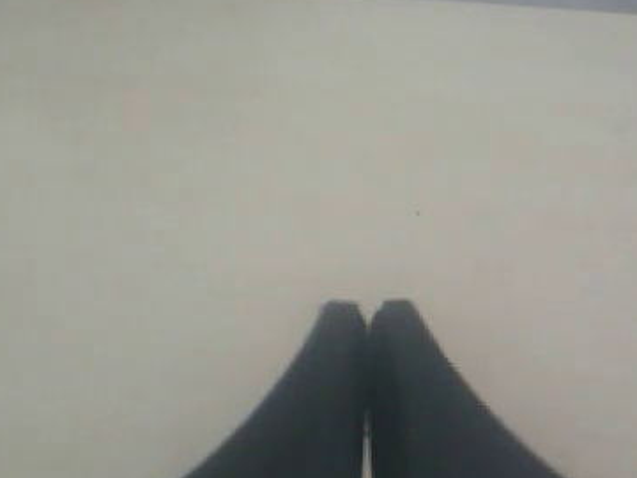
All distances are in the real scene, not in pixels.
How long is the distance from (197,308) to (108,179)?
114 mm

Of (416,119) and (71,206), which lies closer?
(71,206)

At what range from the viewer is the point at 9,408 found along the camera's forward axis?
1.149 ft

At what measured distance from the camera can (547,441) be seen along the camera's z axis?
0.332 metres

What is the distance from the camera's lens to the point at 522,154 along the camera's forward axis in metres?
0.481

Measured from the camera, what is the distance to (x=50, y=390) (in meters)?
0.356

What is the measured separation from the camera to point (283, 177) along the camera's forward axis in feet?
1.528

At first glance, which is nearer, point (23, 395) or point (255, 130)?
point (23, 395)

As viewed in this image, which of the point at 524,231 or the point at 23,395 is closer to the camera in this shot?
the point at 23,395

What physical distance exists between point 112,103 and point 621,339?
0.322 metres

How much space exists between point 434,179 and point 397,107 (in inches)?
3.00

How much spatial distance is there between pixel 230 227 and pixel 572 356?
17.3 centimetres

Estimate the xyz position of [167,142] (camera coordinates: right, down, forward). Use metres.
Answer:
(-0.085, -0.054, 0.493)

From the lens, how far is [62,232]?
43.2cm

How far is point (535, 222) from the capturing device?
1.428ft

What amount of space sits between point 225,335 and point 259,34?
11.23 inches

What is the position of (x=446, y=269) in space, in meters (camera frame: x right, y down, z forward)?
(0.060, 0.014, 0.407)

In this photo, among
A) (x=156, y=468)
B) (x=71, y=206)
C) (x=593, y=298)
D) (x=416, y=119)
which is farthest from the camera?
(x=416, y=119)

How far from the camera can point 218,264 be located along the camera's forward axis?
16.23 inches

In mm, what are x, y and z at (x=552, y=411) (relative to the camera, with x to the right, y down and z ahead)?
(91, 66, 343)

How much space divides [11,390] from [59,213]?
11.2 centimetres

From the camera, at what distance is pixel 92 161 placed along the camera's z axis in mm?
479

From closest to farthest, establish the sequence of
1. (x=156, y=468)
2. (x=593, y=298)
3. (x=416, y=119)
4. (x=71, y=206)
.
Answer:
(x=156, y=468)
(x=593, y=298)
(x=71, y=206)
(x=416, y=119)
